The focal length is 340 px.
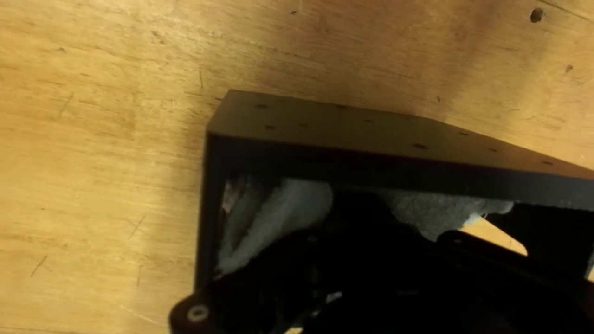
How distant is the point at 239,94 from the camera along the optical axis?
192 millimetres

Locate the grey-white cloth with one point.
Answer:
[292,204]

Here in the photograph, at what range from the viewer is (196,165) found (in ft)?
0.73

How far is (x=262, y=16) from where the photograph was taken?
20.2 cm

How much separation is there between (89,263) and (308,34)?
0.21m

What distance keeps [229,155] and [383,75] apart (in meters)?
0.17

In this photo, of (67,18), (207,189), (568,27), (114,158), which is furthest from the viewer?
(568,27)

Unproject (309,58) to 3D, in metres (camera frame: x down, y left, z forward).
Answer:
(-0.070, -0.007, 0.214)

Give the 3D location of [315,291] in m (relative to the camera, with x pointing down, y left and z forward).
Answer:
(0.044, -0.006, 0.123)

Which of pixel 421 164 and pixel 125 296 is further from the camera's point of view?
pixel 125 296

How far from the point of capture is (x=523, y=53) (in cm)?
23.6

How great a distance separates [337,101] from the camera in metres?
0.23

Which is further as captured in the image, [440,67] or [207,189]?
[440,67]

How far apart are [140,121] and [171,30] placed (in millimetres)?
57

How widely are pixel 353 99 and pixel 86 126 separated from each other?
0.17 meters

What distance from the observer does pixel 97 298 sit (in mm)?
241

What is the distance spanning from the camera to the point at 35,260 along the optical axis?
22.5cm

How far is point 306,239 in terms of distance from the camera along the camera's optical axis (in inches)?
4.69
